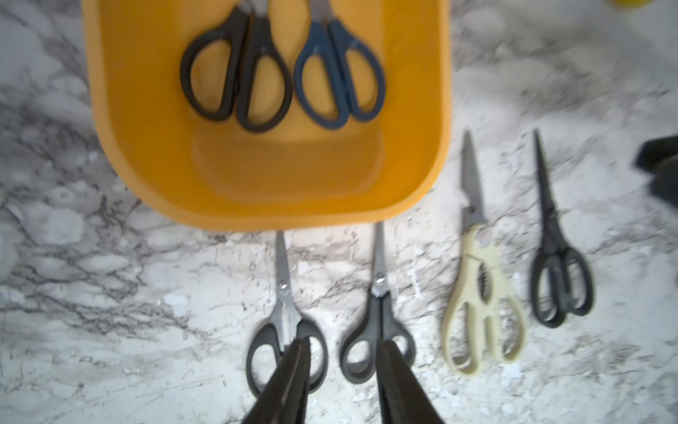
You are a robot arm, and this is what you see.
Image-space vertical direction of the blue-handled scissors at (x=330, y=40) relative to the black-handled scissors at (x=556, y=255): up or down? up
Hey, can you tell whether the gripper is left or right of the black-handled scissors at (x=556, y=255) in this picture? left
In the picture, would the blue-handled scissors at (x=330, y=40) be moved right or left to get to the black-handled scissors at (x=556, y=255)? right
